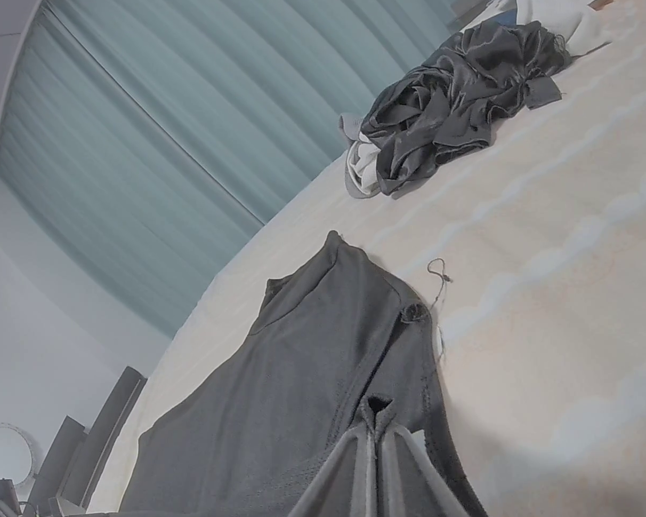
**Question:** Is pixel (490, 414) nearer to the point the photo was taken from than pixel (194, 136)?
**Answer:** Yes.

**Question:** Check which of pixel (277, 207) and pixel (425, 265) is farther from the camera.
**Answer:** Pixel (277, 207).

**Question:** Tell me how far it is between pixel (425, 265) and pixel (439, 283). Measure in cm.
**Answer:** Approximately 2.5 centimetres.

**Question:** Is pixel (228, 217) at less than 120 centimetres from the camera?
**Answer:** No.

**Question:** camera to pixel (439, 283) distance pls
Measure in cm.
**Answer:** Approximately 16.3 centimetres.

